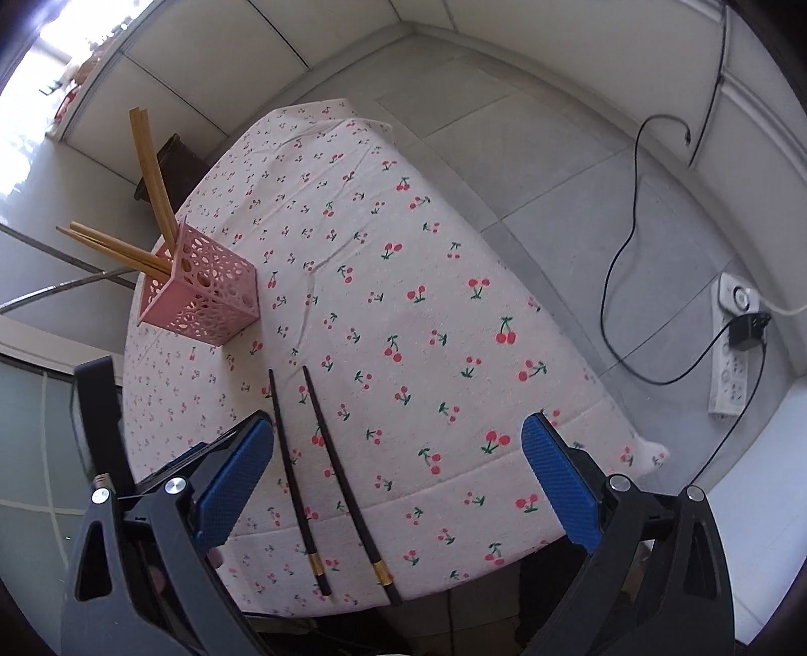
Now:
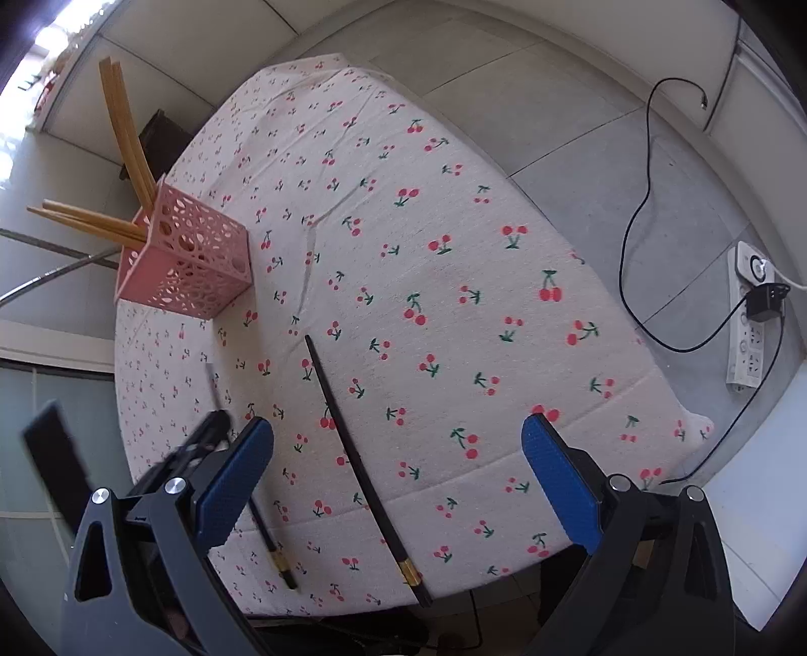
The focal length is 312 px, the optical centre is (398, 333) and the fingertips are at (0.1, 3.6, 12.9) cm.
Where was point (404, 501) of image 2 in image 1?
[378, 509]
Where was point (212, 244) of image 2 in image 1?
[225, 281]
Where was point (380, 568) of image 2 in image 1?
[357, 569]
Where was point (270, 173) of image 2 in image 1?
[277, 218]
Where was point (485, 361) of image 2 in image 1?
[448, 393]
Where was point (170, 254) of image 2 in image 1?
[189, 288]
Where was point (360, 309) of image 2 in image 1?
[349, 346]
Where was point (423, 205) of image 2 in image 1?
[405, 258]
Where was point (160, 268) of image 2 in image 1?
[181, 300]
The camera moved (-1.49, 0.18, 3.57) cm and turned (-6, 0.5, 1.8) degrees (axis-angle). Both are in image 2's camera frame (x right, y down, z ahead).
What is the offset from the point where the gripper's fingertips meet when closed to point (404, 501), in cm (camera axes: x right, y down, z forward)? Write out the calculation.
Same point in image 1: (378, 509)
Lens distortion: too large to triangulate
Depth ≈ 16.3 cm
Right of the camera ≈ 0.4 cm
Down from the camera ≈ 9.8 cm
From the fingertips = (right, down, depth) − fingertips = (0.4, 9.8, 16.3) − (0.1, 3.6, 12.9) = (0.3, 6.2, 3.4) cm
Between the fingers? no
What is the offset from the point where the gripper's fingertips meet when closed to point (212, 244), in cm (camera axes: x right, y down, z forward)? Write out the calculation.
Same point in image 1: (225, 281)
Lens distortion: too large to triangulate
Depth ≈ 20.3 cm
Right of the camera ≈ -14.4 cm
Down from the camera ≈ -6.9 cm
From the fingertips = (right, down, depth) − fingertips = (-14.4, -6.9, 20.3) − (0.1, 3.6, 12.9) = (-14.5, -10.5, 7.4) cm
Between the fingers? no
